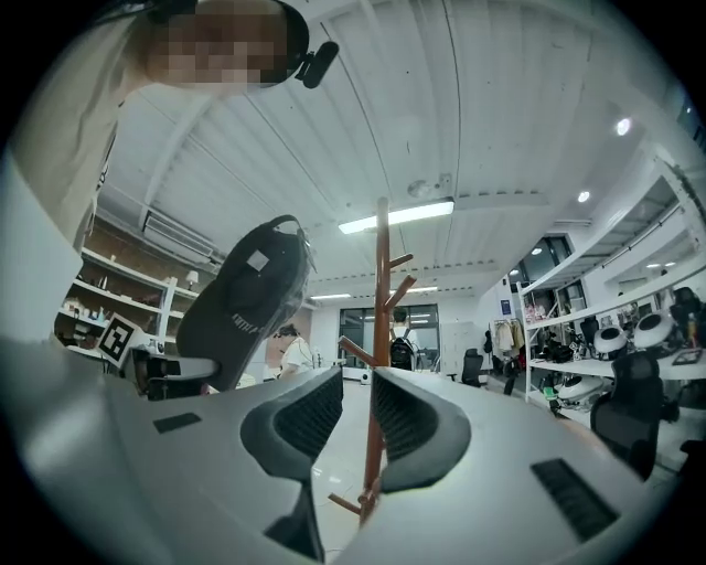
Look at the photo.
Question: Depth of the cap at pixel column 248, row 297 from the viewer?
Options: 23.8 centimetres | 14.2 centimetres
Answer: 23.8 centimetres

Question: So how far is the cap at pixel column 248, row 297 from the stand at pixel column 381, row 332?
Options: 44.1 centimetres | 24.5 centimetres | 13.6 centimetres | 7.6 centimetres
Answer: 24.5 centimetres

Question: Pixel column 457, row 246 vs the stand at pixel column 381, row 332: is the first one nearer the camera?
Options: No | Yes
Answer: No

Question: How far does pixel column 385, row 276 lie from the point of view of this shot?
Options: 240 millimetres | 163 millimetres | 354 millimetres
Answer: 354 millimetres

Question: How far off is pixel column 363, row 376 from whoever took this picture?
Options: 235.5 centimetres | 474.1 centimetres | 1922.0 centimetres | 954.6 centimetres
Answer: 474.1 centimetres

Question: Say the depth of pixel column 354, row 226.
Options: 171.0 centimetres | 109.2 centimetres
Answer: 171.0 centimetres

